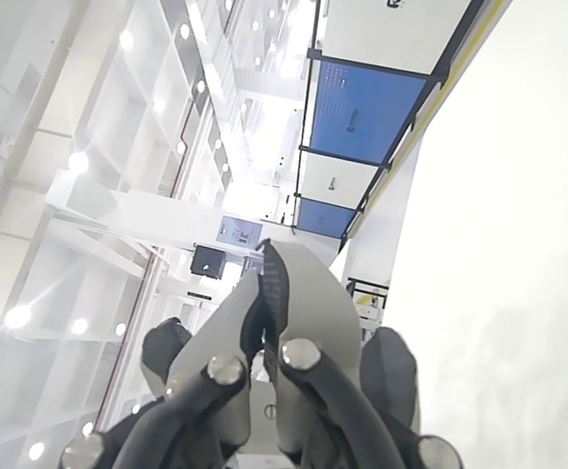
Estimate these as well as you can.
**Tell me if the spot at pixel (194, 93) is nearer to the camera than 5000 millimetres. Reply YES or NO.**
NO

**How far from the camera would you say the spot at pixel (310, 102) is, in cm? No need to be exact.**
Somewhere near 350 centimetres.

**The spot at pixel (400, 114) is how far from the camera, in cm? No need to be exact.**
Roughly 342 centimetres.

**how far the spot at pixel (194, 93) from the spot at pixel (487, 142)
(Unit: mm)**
It comes to 8766 millimetres.

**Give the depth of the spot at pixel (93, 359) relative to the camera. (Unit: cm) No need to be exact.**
Roughly 688 centimetres from the viewpoint.

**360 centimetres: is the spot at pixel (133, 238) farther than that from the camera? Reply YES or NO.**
YES

